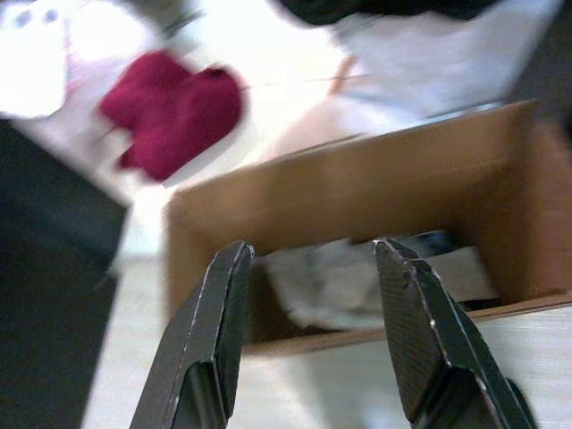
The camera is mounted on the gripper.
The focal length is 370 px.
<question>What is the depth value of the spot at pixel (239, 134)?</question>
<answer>approximately 0.939m</answer>
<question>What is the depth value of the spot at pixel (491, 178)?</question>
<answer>approximately 0.470m</answer>
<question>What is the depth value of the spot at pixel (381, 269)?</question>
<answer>approximately 0.113m</answer>
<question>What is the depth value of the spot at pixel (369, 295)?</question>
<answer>approximately 0.578m</answer>
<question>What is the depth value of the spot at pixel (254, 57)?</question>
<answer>approximately 1.026m</answer>
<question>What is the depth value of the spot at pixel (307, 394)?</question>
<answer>approximately 0.666m</answer>
